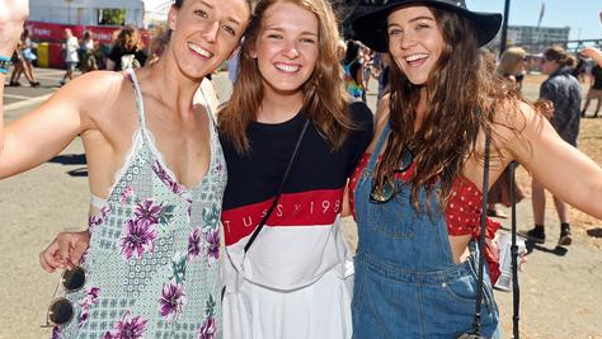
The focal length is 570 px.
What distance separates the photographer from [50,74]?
21561 millimetres

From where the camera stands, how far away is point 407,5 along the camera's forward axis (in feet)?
6.61

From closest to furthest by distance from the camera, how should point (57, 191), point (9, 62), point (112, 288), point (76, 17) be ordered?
point (9, 62) → point (112, 288) → point (57, 191) → point (76, 17)

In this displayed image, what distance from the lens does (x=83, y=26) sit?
27.1m

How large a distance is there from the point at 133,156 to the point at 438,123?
3.25ft

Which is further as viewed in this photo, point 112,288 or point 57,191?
point 57,191

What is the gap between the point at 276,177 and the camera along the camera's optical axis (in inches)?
83.3

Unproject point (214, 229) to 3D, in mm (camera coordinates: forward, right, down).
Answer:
(1858, -282, 194)

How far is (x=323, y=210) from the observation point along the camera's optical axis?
6.97ft

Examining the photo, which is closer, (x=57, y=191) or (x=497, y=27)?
(x=497, y=27)

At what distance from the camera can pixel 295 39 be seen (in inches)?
86.1

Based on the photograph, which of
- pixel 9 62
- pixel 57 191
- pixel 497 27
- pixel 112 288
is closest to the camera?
pixel 9 62

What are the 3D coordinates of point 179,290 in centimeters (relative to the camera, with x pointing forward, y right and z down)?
(175, -37, 37)

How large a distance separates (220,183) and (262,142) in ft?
1.09

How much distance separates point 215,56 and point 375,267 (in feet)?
2.98

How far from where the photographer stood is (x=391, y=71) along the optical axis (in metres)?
2.29

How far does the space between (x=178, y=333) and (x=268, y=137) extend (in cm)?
78

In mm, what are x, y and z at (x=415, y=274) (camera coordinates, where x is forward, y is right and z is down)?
(1884, 378, 347)

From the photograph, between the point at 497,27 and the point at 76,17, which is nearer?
the point at 497,27

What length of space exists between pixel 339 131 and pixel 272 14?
0.51m

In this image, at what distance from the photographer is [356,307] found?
6.93 feet

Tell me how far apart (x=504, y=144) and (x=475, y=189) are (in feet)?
0.57

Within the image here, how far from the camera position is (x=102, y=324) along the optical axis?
1672 millimetres
